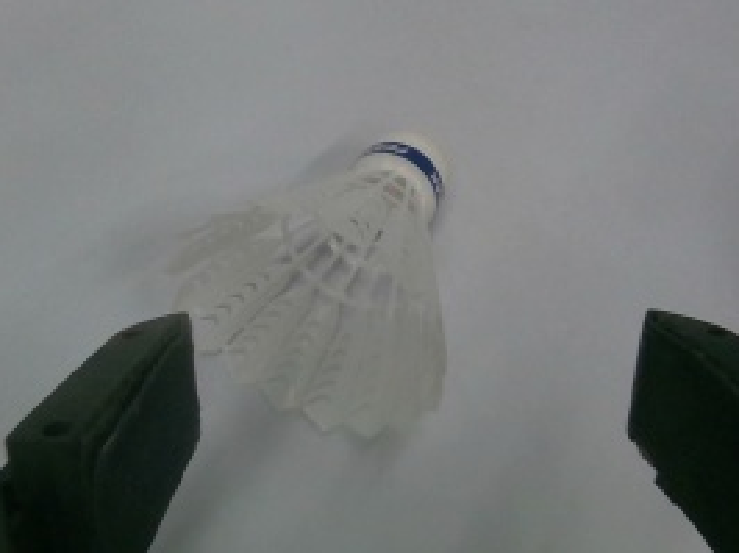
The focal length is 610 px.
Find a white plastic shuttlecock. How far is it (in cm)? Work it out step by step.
Location: (309, 293)
Opposite edges: (290, 192), (394, 419)
Apparent size = sqrt((394 - 290)^2 + (419 - 192)^2) = 250 px
Real size: about 7.1 cm
Distance from the camera = focal length * real size / apparent size = 610 * 7.1 / 250 = 17.3 cm
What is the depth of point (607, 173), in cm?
21.1
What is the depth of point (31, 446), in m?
0.063
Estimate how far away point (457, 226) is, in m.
0.187
